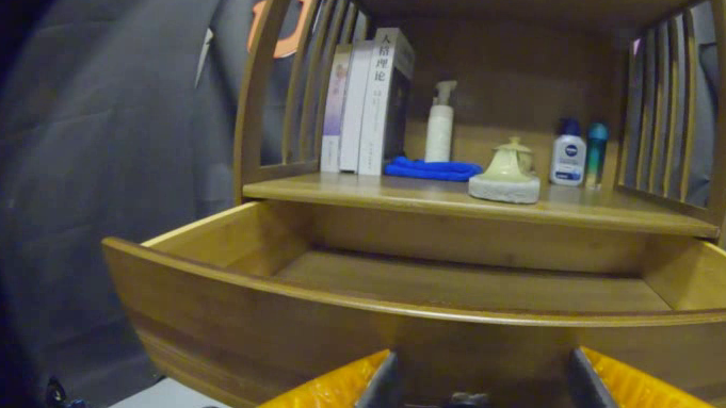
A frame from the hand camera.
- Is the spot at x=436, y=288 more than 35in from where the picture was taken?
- Nope.
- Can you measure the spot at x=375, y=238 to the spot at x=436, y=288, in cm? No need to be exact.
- 13cm.
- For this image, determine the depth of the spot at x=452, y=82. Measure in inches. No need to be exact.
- 23in.
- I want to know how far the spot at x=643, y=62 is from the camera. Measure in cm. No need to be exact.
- 40cm.
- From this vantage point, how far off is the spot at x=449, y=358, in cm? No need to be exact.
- 13cm.
